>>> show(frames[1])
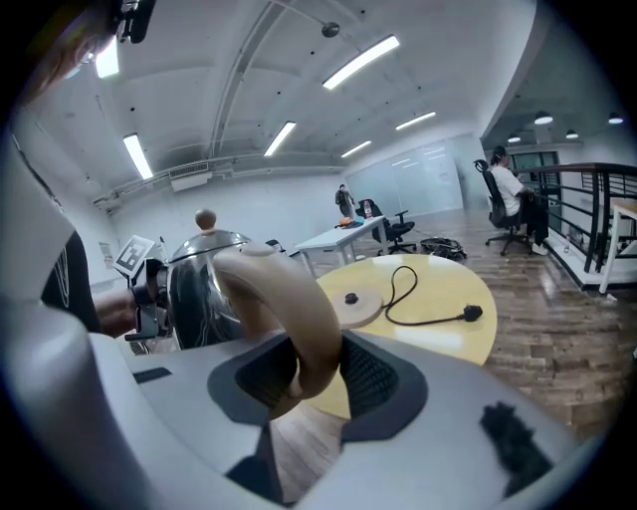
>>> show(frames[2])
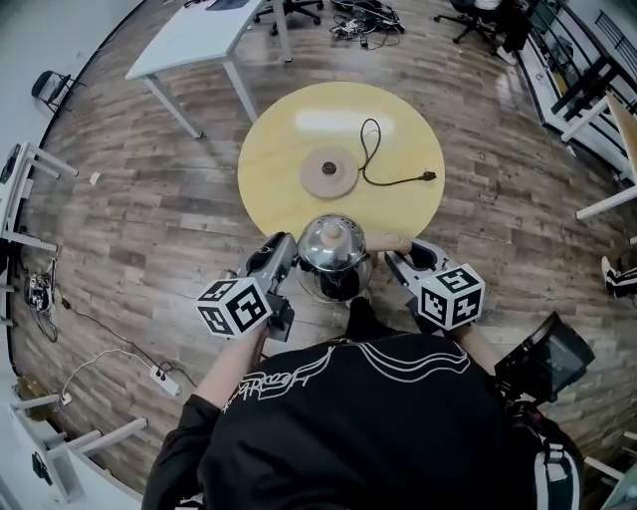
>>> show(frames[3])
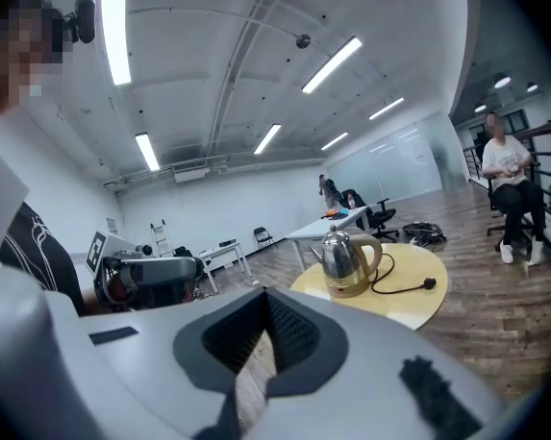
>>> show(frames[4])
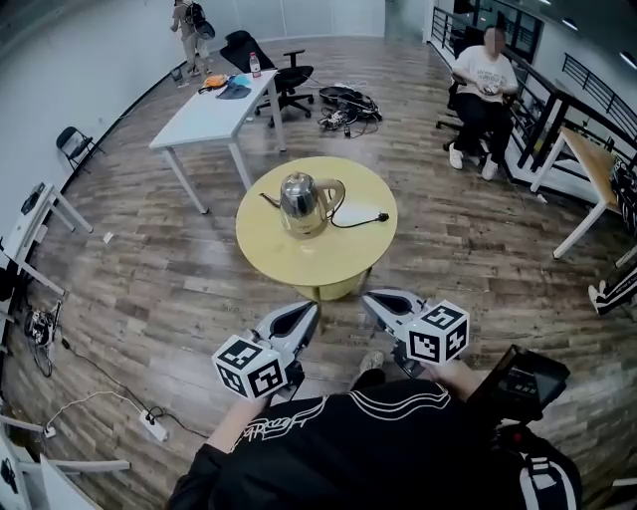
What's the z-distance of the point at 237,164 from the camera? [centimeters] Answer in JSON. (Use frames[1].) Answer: {"value_cm": 327}
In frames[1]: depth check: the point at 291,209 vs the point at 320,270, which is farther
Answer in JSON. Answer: {"value": "point at 291,209"}
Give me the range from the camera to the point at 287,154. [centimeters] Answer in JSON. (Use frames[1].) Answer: {"value_cm": 388}
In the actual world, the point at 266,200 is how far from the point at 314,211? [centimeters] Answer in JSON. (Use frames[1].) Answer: {"value_cm": 172}
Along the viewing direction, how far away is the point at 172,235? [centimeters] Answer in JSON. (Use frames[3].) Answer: {"value_cm": 344}
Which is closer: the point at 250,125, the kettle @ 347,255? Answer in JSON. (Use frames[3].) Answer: {"value": "kettle @ 347,255"}
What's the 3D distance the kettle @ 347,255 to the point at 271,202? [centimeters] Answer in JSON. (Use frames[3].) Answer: {"value_cm": 452}
